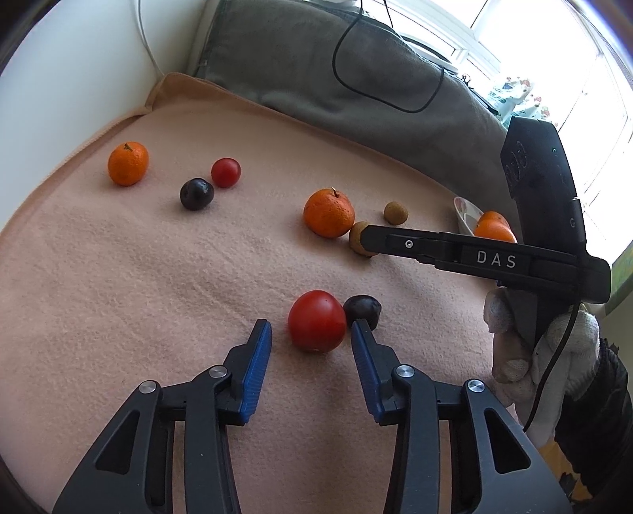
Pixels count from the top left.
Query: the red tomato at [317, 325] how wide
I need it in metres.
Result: About 0.029 m across.
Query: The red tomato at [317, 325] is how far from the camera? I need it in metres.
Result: Depth: 0.114 m.
